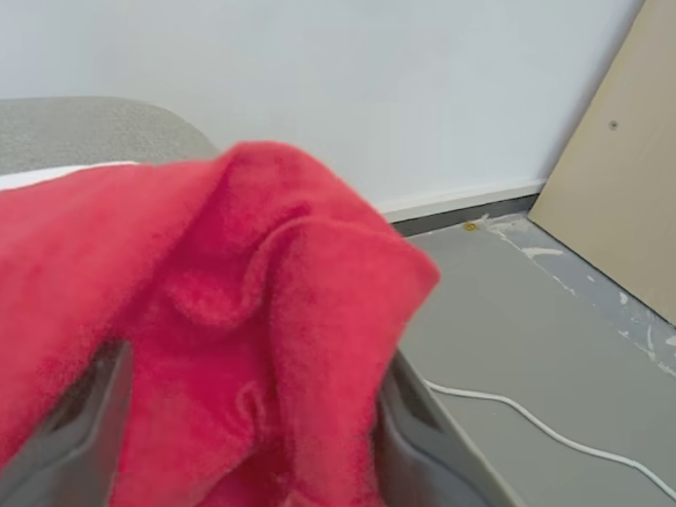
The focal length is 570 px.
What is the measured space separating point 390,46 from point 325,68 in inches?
3.52

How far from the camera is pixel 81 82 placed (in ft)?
1.82

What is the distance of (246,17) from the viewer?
61.7 centimetres

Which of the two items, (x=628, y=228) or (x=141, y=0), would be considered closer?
(x=141, y=0)

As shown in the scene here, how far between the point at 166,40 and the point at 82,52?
8.4 centimetres

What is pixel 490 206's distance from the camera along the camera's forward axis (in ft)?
3.19

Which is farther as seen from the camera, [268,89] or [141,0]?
[268,89]

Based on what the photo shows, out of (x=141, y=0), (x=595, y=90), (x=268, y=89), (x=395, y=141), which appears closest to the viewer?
(x=141, y=0)

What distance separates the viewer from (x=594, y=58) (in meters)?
0.97

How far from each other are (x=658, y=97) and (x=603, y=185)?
13.8cm

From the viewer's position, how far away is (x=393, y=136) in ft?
2.70

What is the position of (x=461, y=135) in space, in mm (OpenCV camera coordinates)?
(179, -170, 902)

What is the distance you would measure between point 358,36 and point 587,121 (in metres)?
0.45

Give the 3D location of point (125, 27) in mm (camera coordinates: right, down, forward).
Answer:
(-203, -215, 553)

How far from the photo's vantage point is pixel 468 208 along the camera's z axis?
935mm

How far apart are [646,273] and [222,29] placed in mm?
714

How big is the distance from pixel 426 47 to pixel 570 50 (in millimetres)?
283

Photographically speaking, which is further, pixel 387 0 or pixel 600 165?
pixel 600 165

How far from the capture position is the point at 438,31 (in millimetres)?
766

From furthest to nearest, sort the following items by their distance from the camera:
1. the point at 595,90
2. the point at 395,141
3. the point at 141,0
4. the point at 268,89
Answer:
the point at 595,90, the point at 395,141, the point at 268,89, the point at 141,0

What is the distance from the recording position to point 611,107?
37.16 inches

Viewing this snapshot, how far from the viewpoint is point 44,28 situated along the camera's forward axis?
512 millimetres

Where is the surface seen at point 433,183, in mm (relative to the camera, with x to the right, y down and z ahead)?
(145, -106, 927)
